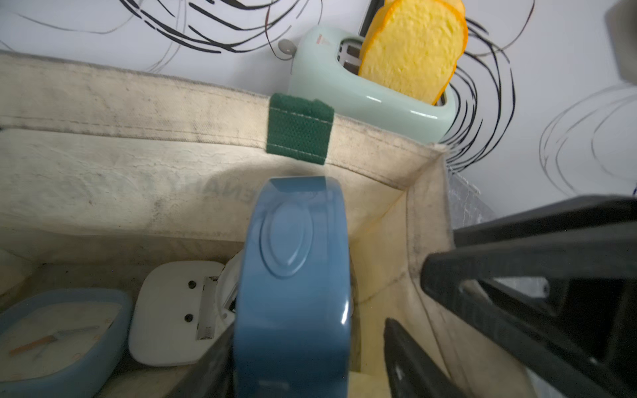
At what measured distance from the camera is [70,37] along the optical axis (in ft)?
0.719

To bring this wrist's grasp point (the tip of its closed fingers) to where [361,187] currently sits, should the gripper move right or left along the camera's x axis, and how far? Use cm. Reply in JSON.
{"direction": "right", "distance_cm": 2.9}

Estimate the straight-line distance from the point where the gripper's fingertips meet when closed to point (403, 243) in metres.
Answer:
0.072

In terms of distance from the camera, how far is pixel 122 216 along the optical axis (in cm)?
14.5

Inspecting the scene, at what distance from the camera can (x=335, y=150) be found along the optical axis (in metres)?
0.127

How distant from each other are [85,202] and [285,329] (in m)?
0.148

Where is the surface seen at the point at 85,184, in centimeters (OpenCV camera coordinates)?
(-13.1, -0.9, 12.6)

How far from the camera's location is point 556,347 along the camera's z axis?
0.078 meters

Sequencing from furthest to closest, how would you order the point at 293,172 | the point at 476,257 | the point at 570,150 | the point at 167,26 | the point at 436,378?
the point at 570,150 → the point at 167,26 → the point at 293,172 → the point at 476,257 → the point at 436,378

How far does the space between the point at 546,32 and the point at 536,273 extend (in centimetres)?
46.8

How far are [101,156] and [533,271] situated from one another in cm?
19.8

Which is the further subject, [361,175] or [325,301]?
[361,175]

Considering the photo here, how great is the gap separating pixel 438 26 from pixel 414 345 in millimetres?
292

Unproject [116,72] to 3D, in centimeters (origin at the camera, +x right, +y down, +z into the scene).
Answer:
(-8.7, -5.2, 9.6)

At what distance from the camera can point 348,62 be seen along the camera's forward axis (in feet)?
0.940

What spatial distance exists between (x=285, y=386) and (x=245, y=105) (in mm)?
110

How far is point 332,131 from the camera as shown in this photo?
0.120 m

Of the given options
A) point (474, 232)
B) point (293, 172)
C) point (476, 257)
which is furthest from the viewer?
point (293, 172)

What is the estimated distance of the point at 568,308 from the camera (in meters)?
0.098

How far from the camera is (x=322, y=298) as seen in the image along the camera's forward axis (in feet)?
0.241

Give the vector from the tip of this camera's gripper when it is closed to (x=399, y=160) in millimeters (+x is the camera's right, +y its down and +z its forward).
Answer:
(48, -73, 33)

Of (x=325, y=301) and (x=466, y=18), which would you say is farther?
(x=466, y=18)

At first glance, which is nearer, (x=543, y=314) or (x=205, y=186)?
(x=543, y=314)

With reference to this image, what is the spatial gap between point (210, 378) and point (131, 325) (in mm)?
213

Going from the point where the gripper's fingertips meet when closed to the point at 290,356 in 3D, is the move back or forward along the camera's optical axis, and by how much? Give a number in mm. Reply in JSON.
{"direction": "back", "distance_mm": 24}

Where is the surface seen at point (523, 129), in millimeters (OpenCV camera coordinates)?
(385, -125, 413)

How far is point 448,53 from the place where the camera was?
0.253m
